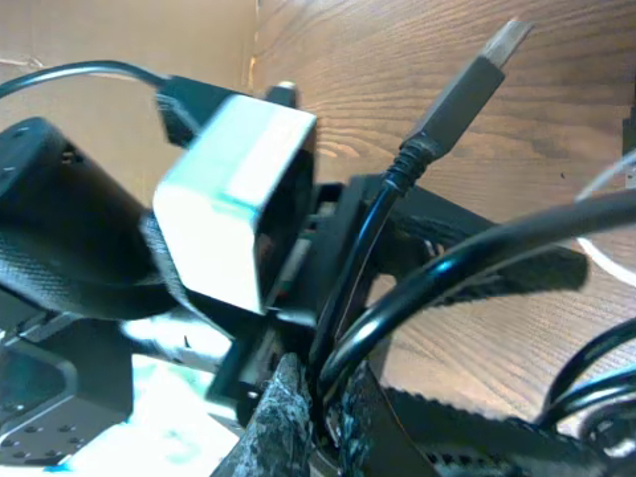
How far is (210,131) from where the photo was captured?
0.344 feet

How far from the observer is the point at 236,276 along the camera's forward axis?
0.394ft

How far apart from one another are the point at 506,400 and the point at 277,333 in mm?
248

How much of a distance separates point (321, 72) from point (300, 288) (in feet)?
1.80

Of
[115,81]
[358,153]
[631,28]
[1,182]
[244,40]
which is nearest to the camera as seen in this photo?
[1,182]

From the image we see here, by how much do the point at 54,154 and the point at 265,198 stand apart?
8.8 cm

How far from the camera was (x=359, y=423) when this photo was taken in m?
0.07

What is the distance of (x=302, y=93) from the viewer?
2.252 ft

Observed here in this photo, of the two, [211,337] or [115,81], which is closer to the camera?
[211,337]

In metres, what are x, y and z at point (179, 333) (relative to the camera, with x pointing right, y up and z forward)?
(-0.055, -0.038, 0.171)

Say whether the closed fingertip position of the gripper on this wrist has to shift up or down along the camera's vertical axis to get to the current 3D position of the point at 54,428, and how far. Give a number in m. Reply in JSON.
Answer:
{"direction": "down", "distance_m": 0.047}

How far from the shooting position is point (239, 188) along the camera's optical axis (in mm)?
98

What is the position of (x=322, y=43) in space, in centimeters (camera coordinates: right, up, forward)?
(0.7, 28.4, 62.1)

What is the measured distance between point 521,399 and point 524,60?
9.52 inches

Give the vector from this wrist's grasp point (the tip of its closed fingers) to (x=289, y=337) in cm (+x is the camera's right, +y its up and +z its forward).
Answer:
(-0.8, 0.2, 4.7)

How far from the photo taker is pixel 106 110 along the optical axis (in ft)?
2.78

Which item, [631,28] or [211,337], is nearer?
[211,337]

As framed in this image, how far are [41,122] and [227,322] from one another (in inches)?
3.86

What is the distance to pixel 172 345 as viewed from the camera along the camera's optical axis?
175 millimetres

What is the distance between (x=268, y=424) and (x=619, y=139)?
0.27 m

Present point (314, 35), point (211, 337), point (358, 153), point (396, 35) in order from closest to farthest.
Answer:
point (211, 337), point (396, 35), point (358, 153), point (314, 35)

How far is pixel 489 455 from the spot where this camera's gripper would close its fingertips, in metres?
0.05

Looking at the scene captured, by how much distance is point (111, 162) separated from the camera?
0.87 m

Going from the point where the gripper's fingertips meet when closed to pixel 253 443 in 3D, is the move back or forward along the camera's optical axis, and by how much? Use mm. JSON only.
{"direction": "back", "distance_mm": 32}

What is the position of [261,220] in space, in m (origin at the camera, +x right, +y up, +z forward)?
(-0.013, 0.004, 0.101)

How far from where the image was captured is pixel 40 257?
0.14 m

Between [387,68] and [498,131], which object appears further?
[387,68]
